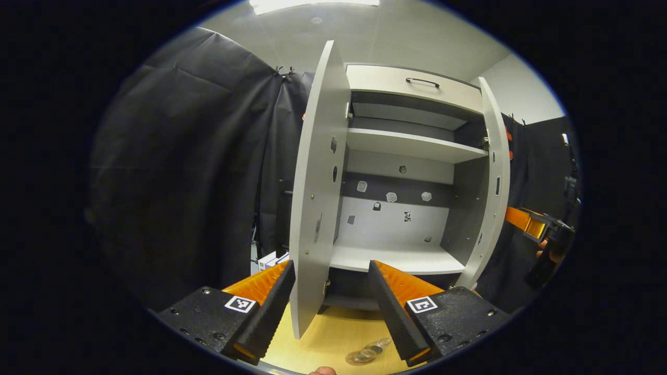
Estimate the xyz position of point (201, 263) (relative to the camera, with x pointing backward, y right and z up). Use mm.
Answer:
(-445, -520, -331)

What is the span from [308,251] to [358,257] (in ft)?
1.072

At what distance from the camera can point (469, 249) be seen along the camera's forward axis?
1.235 ft

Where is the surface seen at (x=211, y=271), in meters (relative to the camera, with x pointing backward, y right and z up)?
(-0.494, -0.519, -0.397)

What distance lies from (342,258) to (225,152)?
0.605m

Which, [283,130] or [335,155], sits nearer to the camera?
[335,155]

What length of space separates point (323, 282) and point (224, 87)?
0.829m

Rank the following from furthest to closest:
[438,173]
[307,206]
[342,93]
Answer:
[438,173] → [342,93] → [307,206]

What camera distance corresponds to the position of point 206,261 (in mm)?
474

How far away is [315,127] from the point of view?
0.196 metres

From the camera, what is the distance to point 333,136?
0.963ft

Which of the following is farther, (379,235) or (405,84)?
(379,235)

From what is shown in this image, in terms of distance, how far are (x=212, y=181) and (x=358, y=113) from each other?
674mm

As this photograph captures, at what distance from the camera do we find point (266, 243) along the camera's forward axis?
0.828 meters

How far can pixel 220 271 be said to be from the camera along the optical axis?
0.544 metres

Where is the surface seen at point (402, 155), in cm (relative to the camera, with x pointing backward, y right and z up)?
(-65.7, 30.0, 17.0)

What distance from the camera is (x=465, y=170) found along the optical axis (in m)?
0.501

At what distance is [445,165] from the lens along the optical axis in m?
0.613

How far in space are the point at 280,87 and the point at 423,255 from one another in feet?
3.858

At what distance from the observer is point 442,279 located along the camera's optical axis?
1.452 feet

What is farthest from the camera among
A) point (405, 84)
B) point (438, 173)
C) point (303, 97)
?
point (303, 97)

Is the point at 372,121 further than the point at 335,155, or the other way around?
the point at 372,121

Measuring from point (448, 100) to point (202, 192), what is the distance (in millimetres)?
903
